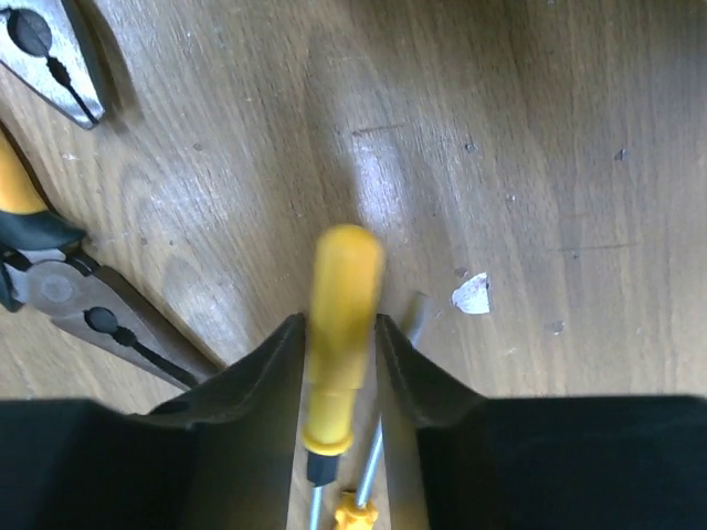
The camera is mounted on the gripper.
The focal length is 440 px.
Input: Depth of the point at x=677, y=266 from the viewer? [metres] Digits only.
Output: 0.168
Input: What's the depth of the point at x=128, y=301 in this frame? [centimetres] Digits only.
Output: 13.7
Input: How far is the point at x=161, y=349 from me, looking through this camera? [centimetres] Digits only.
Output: 14.3
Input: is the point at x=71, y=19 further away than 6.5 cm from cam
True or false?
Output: True
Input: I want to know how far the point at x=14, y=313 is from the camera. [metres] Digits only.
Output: 0.132
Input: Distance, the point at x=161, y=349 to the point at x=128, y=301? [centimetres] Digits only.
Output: 1.9
